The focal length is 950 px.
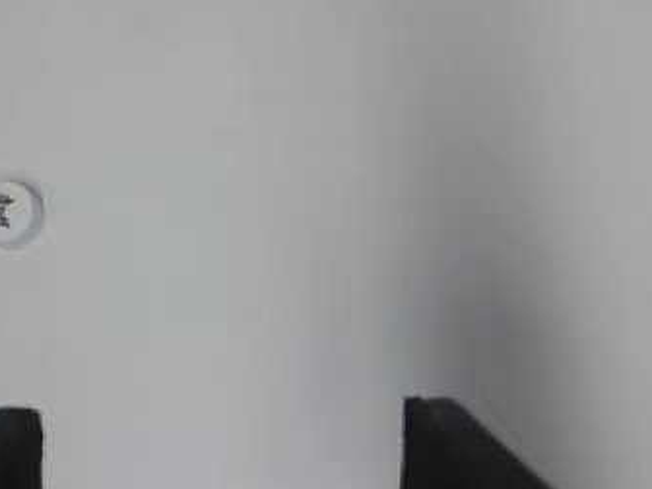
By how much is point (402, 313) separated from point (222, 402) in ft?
0.27

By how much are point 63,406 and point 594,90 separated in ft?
0.85

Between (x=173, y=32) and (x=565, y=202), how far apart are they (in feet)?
0.61

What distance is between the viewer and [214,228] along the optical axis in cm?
40.8

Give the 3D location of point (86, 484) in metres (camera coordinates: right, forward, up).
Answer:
(-0.099, 0.385, -0.099)

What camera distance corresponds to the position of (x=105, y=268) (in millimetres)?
407

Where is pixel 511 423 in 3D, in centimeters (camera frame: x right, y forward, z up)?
(7.2, 38.1, -7.1)

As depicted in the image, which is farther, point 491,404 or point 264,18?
point 264,18

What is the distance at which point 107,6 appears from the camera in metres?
0.44

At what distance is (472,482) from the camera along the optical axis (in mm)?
96

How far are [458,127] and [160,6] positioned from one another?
0.15 m

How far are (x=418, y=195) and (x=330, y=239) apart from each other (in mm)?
41

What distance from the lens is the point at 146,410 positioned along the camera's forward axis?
0.39 metres

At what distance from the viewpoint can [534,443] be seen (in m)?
0.38

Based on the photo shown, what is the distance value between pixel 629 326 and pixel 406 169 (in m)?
0.11

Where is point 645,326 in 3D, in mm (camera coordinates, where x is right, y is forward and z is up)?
(124, 387, -32)

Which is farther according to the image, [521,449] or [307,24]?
[307,24]

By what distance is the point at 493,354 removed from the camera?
0.39 m

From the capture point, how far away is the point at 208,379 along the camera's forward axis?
0.39 m

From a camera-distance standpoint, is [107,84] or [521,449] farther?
[107,84]

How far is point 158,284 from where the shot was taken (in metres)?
0.40
